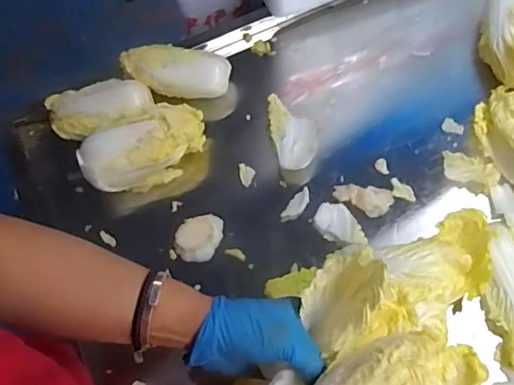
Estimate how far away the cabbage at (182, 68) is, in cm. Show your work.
Edge pixels: (119, 60), (229, 81)
True size ≈ 12.9 cm
Size in pixels = √((229 - 119)² + (81 - 60)²) = 112 px
Focal length ≈ 520 px
Depth = focal length · true size / size in pixels = 520 · 12.9 / 112 = 59.9 cm
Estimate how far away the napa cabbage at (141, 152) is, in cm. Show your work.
Edge pixels: (82, 172), (203, 114)
True size ≈ 14.5 cm
Size in pixels = √((203 - 82)² + (172 - 114)²) = 134 px
Depth = focal length · true size / size in pixels = 520 · 14.5 / 134 = 56.3 cm
